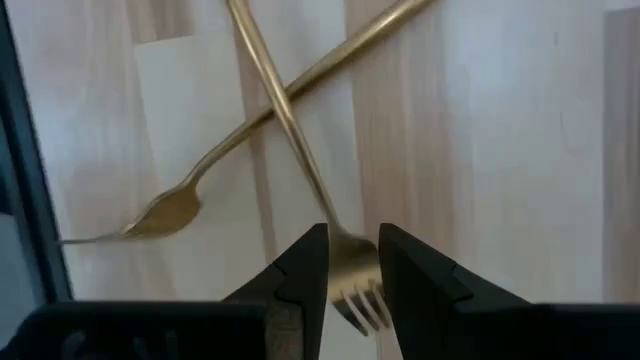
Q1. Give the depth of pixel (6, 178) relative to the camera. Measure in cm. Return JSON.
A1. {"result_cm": 15.2}

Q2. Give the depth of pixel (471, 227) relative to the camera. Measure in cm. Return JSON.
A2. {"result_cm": 12.8}

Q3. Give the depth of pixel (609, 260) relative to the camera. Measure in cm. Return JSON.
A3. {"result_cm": 12.3}

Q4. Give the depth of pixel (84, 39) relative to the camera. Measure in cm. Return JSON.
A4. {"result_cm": 13.7}

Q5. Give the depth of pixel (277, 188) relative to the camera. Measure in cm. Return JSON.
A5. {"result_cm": 13.7}

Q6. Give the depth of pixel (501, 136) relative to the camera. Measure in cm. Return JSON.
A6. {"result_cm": 12.2}

